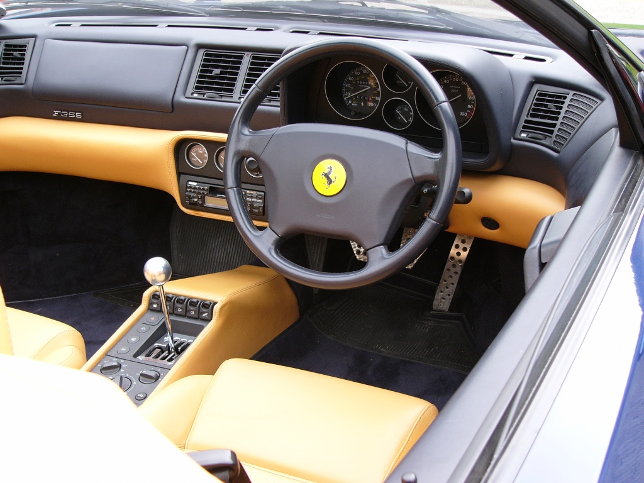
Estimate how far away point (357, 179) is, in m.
1.369
